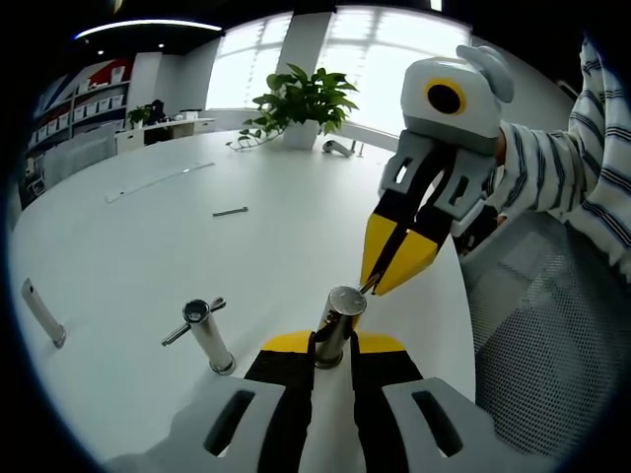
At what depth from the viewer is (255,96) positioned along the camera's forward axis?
249.6cm

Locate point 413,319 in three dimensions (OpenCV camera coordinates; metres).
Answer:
(0.080, 0.075, 0.179)

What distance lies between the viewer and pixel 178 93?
109.58 inches

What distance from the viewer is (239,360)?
115 mm

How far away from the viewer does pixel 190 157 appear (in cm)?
47.4

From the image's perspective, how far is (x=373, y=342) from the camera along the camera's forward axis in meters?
0.092

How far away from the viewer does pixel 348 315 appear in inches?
3.80

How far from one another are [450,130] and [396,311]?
163 mm

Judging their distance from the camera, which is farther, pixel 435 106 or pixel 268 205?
pixel 268 205

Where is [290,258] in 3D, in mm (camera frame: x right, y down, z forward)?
(-41, 18, 217)

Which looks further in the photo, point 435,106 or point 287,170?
point 287,170

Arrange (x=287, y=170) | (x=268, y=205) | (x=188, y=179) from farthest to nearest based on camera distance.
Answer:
(x=287, y=170), (x=188, y=179), (x=268, y=205)

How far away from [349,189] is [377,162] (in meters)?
0.554

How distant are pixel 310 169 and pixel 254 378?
1.714 feet

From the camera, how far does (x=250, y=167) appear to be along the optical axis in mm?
458

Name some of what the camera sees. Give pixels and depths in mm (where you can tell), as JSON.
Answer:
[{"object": "bare pin", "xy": [41, 313]}, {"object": "upright metal pin", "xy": [340, 307], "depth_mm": 99}, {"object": "fitted pin", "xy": [207, 337], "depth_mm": 79}]

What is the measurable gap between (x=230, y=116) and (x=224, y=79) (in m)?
0.858

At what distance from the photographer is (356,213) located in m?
0.350
